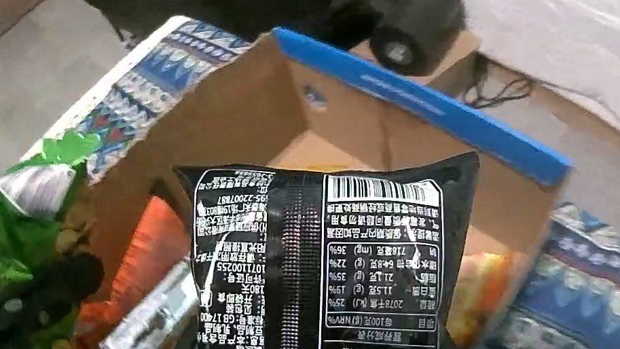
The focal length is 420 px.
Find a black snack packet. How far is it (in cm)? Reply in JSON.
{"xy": [319, 314], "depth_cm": 9.8}
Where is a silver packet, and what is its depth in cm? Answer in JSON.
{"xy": [142, 320], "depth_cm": 21.4}
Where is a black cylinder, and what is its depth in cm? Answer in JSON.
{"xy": [417, 18], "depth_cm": 68.8}
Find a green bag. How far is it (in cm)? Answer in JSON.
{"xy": [13, 246], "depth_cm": 12.7}
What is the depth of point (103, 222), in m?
0.255
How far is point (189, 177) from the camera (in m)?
0.109
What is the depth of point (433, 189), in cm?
10.5
